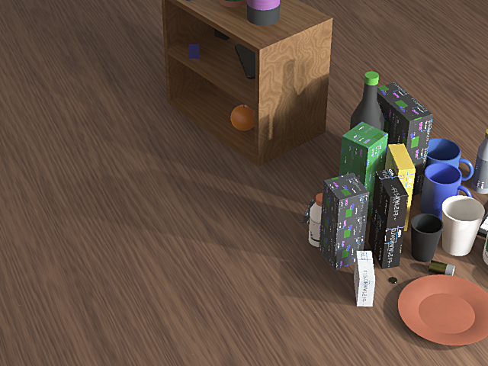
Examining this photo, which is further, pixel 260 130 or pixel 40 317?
pixel 260 130

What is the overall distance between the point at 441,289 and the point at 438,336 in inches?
5.47

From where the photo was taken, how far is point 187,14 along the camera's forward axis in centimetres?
246.0

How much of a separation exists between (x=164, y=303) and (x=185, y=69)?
0.771 metres

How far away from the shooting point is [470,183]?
7.598ft

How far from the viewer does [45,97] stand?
8.534ft

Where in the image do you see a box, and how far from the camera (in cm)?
(343, 219), 200.1 cm

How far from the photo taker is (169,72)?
251.4 centimetres

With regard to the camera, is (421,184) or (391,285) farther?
(421,184)

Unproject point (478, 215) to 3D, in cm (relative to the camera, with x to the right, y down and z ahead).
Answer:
(50.3, 6.9, 209.7)

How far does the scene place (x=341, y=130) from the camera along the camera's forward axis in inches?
97.92

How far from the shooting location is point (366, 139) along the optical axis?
209.9 centimetres

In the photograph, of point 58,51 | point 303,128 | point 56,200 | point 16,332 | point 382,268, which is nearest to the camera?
point 16,332

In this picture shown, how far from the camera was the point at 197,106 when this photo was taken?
2.545 metres

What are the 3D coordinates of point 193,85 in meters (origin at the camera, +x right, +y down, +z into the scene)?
(-0.134, -0.260, 2.595)

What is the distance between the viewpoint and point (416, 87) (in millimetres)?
2645

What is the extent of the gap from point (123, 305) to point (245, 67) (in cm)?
70.3

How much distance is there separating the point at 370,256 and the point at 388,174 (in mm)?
174
